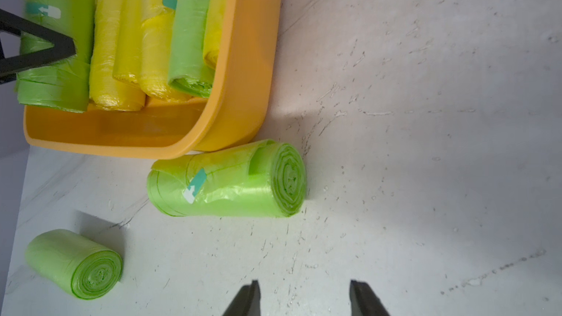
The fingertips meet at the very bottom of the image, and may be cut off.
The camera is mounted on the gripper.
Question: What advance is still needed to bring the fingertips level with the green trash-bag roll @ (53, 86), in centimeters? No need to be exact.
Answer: 18 centimeters

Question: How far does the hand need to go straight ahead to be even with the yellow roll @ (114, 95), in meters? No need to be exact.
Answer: 0.20 meters

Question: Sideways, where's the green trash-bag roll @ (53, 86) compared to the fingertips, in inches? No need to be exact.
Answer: Left 10 inches

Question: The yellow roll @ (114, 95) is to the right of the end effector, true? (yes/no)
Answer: No

